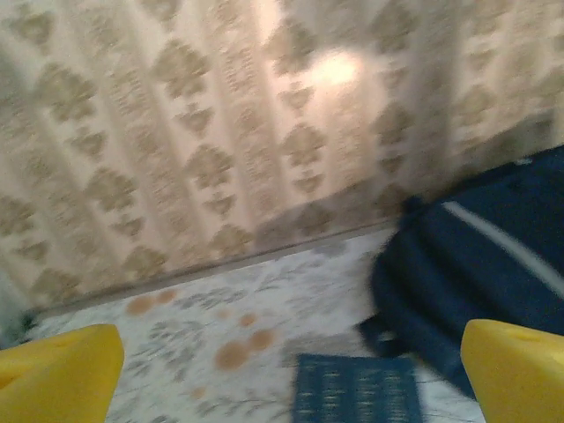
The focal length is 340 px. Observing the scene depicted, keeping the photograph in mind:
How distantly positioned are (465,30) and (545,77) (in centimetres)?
18.1

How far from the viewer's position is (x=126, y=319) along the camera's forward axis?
1.600 ft

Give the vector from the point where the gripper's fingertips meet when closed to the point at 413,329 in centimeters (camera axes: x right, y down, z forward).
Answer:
(12.9, 8.4, 25.3)

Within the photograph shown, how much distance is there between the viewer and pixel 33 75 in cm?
39.5

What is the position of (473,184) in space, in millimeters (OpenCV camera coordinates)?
(285, -42, 516)

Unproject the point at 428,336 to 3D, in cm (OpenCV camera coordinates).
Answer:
(14.2, 12.2, 33.6)

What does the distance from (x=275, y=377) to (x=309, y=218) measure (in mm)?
269

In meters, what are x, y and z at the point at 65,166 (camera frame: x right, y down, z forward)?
(-0.293, -0.061, 0.453)

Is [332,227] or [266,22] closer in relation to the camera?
[266,22]

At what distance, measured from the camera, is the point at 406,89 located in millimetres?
504

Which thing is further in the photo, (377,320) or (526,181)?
(526,181)

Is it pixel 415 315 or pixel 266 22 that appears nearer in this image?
pixel 415 315

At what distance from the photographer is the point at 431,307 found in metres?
0.34

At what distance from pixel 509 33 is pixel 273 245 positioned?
18.91 inches

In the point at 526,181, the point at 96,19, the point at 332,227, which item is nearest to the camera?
the point at 96,19

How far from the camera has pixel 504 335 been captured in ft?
0.26

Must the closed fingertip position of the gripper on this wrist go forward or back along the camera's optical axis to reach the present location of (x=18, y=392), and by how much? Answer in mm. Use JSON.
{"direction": "back", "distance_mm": 32}

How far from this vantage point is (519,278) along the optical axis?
13.63 inches

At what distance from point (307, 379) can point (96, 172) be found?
0.38 m

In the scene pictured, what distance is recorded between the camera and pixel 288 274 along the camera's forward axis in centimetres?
51.6

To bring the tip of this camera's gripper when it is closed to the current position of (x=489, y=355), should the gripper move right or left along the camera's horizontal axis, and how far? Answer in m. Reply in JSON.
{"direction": "right", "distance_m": 0.047}

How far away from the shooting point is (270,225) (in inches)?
22.42

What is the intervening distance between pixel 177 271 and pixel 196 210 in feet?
0.37

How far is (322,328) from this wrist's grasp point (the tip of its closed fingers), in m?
0.35

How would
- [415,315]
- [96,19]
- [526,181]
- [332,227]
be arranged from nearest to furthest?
1. [415,315]
2. [96,19]
3. [526,181]
4. [332,227]

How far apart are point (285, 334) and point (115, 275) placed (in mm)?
309

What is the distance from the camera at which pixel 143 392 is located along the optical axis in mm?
389
